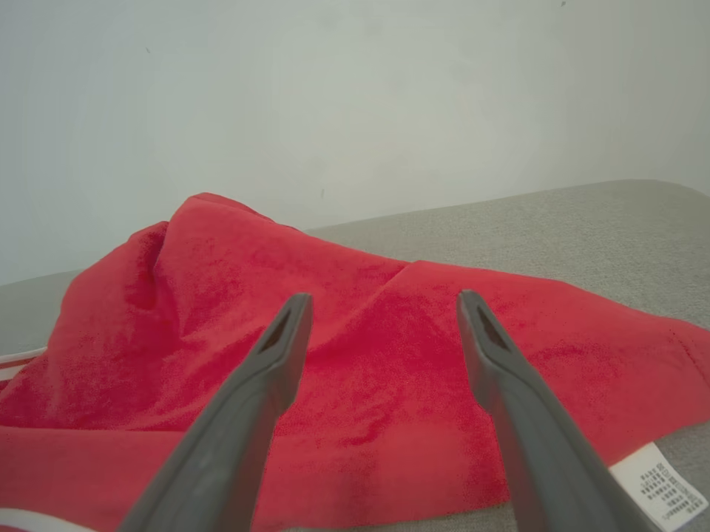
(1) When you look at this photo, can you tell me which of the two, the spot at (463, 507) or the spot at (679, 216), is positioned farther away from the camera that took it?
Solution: The spot at (679, 216).
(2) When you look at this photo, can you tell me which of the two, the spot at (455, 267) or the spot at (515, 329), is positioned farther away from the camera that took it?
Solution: The spot at (455, 267).
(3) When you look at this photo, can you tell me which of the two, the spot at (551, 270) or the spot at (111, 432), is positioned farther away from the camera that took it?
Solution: The spot at (551, 270).
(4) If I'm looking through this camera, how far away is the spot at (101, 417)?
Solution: About 23.9 cm.
